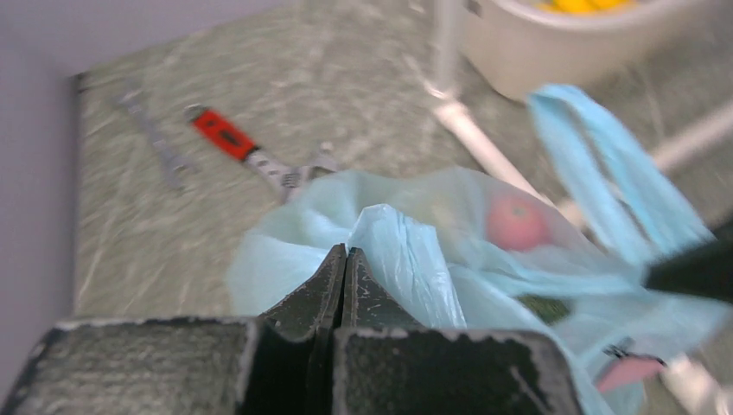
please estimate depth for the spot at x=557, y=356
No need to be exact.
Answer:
32 millimeters.
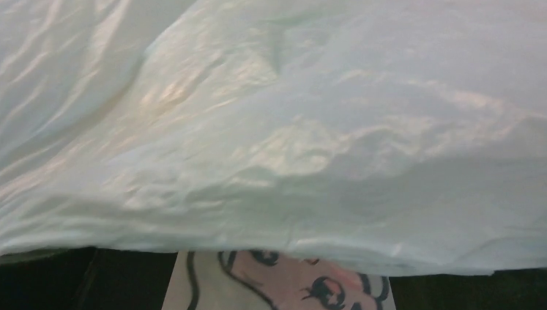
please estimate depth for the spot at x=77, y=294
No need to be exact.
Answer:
79 millimeters.
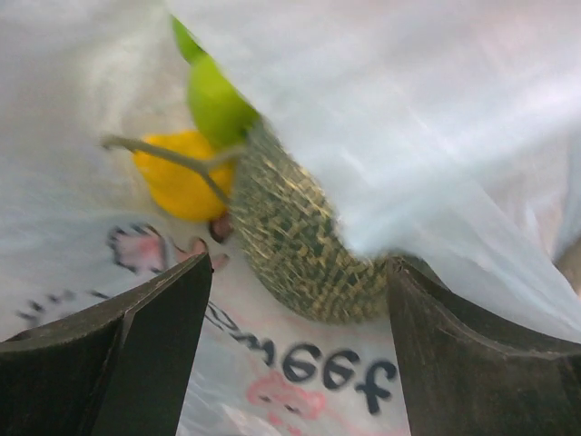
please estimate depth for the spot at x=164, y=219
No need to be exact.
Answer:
268 millimeters.
